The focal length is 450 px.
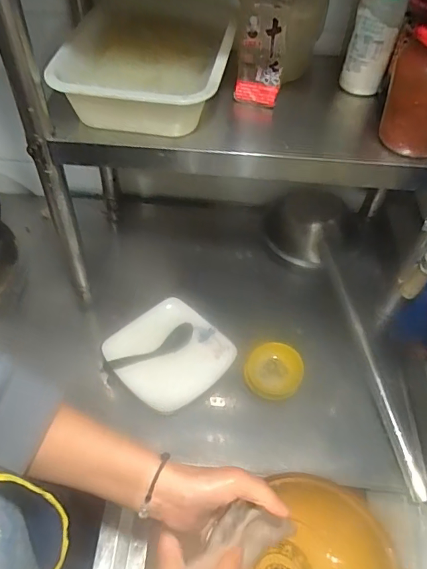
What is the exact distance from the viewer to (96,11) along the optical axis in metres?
0.691

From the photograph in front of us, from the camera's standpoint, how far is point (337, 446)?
2.424 ft

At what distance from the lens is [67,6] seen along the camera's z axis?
680 mm

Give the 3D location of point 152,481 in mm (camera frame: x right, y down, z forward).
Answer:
(-60, 191, 431)

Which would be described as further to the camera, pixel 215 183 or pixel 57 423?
pixel 215 183

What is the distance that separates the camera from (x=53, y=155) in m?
0.591

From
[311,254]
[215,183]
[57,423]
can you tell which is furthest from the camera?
[215,183]

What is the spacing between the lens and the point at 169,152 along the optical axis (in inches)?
22.57

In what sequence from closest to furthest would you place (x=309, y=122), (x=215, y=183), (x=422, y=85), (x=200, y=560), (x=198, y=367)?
(x=200, y=560) < (x=422, y=85) < (x=309, y=122) < (x=198, y=367) < (x=215, y=183)

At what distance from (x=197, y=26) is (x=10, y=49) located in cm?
30.2

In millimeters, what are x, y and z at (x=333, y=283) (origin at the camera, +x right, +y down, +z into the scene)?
(216, -1, 832)

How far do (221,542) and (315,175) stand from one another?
43.6 cm

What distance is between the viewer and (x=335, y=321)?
2.603 ft

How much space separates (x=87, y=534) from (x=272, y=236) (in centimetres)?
61.0

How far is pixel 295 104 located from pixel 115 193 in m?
0.442

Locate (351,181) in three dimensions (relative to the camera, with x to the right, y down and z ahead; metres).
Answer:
(0.176, -0.132, 0.595)

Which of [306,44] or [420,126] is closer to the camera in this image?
[420,126]

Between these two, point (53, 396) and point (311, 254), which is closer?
point (53, 396)

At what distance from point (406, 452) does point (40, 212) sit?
0.835 m

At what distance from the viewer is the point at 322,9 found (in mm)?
657

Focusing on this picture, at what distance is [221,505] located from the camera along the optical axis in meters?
0.435

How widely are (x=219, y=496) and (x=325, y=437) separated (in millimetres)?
371

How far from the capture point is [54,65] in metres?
0.558
